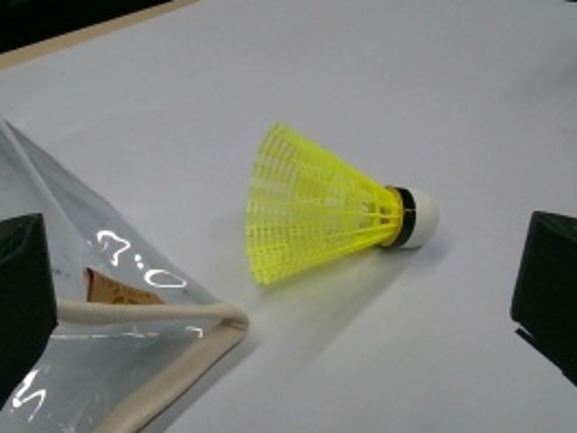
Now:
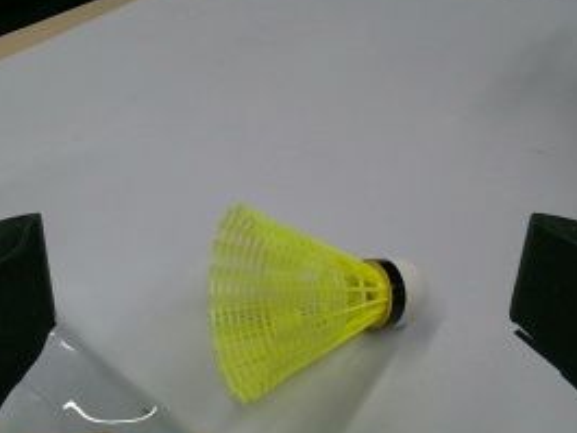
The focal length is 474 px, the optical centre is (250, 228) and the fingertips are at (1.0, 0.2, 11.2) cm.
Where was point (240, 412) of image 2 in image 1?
[266, 299]
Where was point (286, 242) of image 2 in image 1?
[316, 166]
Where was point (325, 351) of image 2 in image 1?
[341, 256]
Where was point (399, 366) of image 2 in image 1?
[407, 281]
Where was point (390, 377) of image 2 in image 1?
[397, 288]
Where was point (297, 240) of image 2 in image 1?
[326, 163]
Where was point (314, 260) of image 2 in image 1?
[339, 183]
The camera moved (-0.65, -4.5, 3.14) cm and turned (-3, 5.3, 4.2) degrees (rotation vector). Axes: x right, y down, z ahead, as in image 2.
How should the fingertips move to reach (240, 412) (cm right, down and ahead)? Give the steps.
Same point in image 1: (266, 299)
Lens distortion: small
Corrected for the turn = (266, 299) rotated by (3, -5.3, -4.2) degrees = (226, 274)
Shift in y = 274 − 412 = -138 px
Pixels from centre = 274 − 228 = 46 px
Depth = (focal length × move down − pixels from centre × move ahead) / shift = (474 × (-4.5) − 46 × 3.14) / (-138) = (-2133 − 144.44) / (-138) = -2277.44 / (-138) = 16.5 cm
Right of the camera = (x − centre x) × depth / focal length = (240 − 250) × 16.5 / 474 = -0.3 cm
Down from the camera = (y − centre y) × depth / focal length = (412 − 228) × 16.5 / 474 = 6.4 cm
From the fingertips = (right, down, depth) − fingertips = (-0.3, 6.4, 16.5) − (1.0, 0.2, 11.2) = (-1.3, 6.2, 5.3) cm
Between the fingers? no
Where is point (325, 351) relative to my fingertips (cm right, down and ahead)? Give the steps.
Same point in image 1: (341, 256)
Lens distortion: small
Corrected for the turn = (341, 256) rotated by (3, -5.3, -4.2) degrees = (297, 226)
Shift in y = 226 − 351 = -125 px
Pixels from centre = 226 − 228 = -2 px
Depth = (focal length × move down − pixels from centre × move ahead) / shift = (474 × (-4.5) − (-2) × 3.14) / (-125) = (-2133 − (-6.28)) / (-125) = -2126.72 / (-125) = 17.0 cm
Right of the camera = (x − centre x) × depth / focal length = (325 − 250) × 17.0 / 474 = 2.7 cm
Down from the camera = (y − centre y) × depth / focal length = (351 − 228) × 17.0 / 474 = 4.4 cm
From the fingertips = (right, down, depth) − fingertips = (2.7, 4.4, 17.0) − (1.0, 0.2, 11.2) = (1.7, 4.2, 5.8) cm
Between the fingers? no
